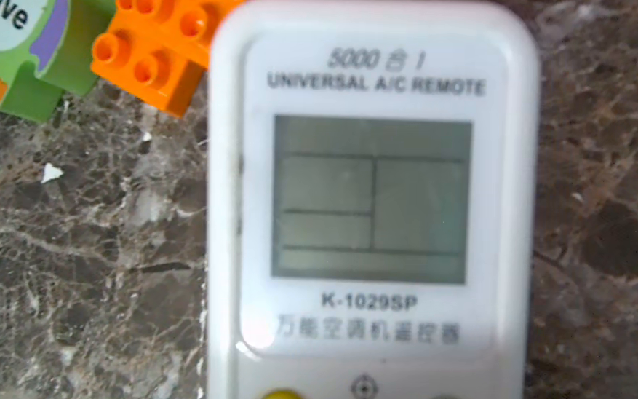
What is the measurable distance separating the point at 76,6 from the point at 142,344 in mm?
99

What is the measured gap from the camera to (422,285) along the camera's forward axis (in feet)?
0.23

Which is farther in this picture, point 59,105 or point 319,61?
point 59,105

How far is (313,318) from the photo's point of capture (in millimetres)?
73

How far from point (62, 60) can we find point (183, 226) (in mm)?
60

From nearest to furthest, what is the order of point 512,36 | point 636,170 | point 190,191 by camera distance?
1. point 512,36
2. point 636,170
3. point 190,191

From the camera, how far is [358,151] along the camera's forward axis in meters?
0.07

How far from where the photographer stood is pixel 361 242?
0.237 feet

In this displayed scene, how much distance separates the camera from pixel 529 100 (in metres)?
0.07

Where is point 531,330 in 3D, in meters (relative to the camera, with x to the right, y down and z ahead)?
(0.054, 0.031, 0.120)

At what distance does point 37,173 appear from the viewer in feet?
0.58

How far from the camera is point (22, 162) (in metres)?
0.18

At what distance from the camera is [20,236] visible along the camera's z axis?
0.575 ft

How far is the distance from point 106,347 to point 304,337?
0.11 meters

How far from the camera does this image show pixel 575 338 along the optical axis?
11.7 centimetres

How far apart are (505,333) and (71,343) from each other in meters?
0.14

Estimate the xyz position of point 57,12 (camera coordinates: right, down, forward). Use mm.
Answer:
(-79, -53, 155)

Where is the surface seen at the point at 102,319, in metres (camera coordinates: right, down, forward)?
(-0.068, 0.036, 0.162)

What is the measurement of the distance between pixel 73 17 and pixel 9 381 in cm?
11.3

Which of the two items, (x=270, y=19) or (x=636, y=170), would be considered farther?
(x=636, y=170)

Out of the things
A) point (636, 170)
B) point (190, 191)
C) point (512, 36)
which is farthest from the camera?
point (190, 191)

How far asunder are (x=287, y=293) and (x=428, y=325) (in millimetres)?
21

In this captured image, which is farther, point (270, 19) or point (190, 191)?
point (190, 191)
